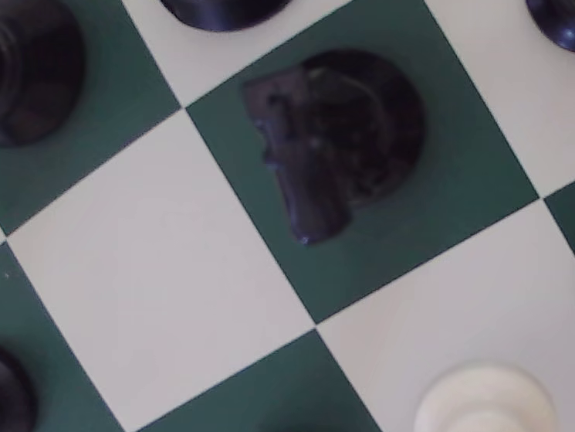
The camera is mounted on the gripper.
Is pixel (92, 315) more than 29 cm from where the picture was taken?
No.

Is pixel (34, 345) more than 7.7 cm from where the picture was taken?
Yes.

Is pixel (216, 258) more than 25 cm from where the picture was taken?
No.

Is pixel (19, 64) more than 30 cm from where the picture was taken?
No.

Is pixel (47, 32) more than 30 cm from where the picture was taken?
No.

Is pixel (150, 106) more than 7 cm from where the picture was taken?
Yes.

